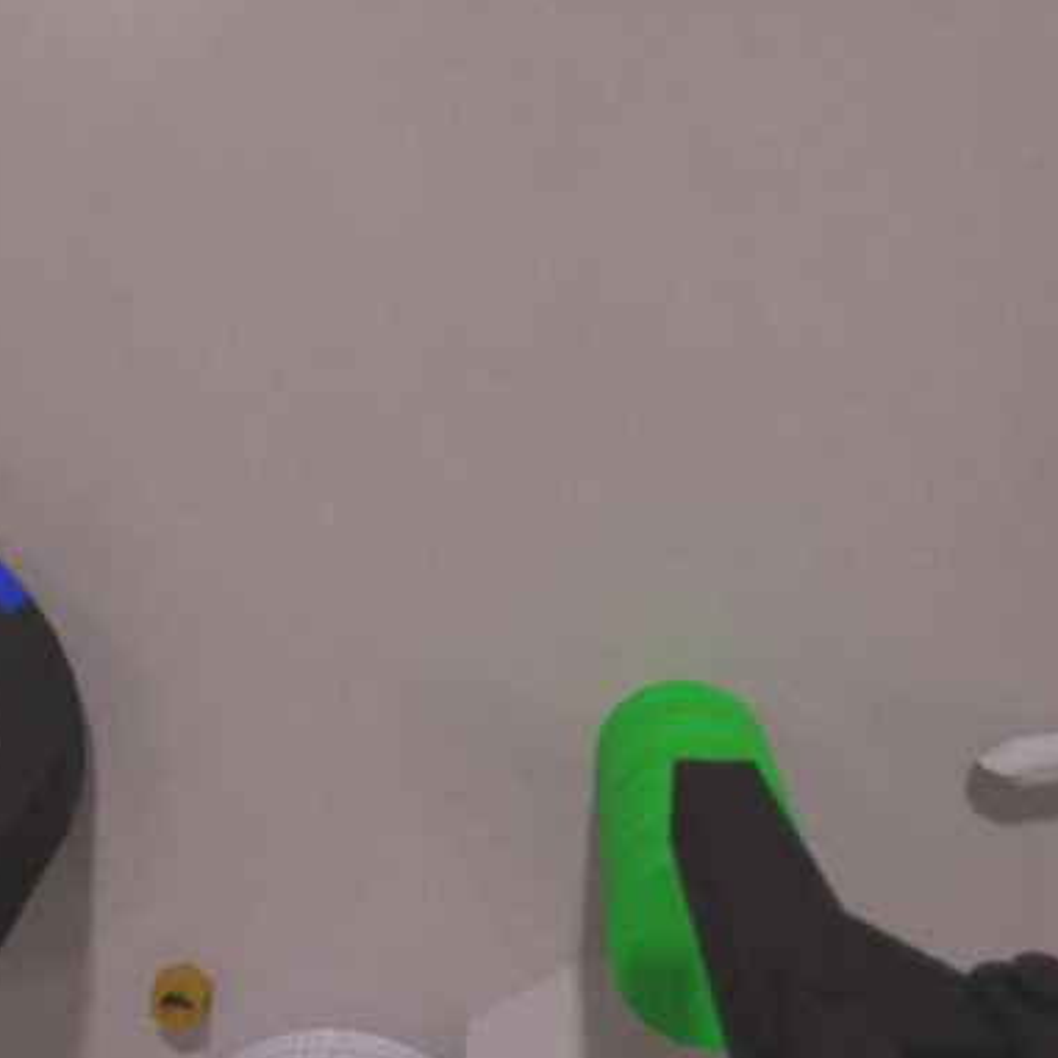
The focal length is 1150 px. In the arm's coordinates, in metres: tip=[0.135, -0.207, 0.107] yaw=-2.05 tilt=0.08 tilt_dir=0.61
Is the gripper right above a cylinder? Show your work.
Cylinder: at (642, 856)
Going straight down, the gripper lands at: (435, 556)
Gap right in the image ~ 0.030 m
Gap up in the image ~ -0.024 m
Image right, in the arm's axes = (cos(yaw), sin(yaw)) = (cos(-2.05), sin(-2.05)) = (-0.461, -0.887)
Image up, in the arm's axes = (-sin(yaw), cos(yaw)) = (0.887, -0.461)
Move = gap right * image right + gap up * image up = 0.030 * (-0.461, -0.887) + (-0.024) * (0.887, -0.461) = (-0.035, -0.016) m
Goal = tip + move = (0.135, -0.207) + (-0.035, -0.016) = (0.100, -0.223) m
Length of the move = sqrt((-0.035)**2 + (-0.016)**2) = 0.038 m
Lined up (within 0.02 m)? 0.038 >= 0.02, so no
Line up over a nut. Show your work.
Nut: at (176, 1009)
Going straight down, the gripper lands at: (435, 556)
Gap right in the image ~ -0.046 m
Gap up in the image ~ -0.086 m
Image right, in the arm's axes = (cos(yaw), sin(yaw)) = (cos(-2.05), sin(-2.05)) = (-0.461, -0.887)
Image up, in the arm's axes = (-sin(yaw), cos(yaw)) = (0.887, -0.461)
Move = gap right * image right + gap up * image up = -0.046 * (-0.461, -0.887) + (-0.086) * (0.887, -0.461) = (-0.055, 0.080) m
Goal = tip + move = (0.135, -0.207) + (-0.055, 0.080) = (0.080, -0.127) m
Length of the move = sqrt((-0.055)**2 + 0.080**2) = 0.097 m
Lined up to begin with (within 0.02 m)? 0.097 >= 0.02, so no
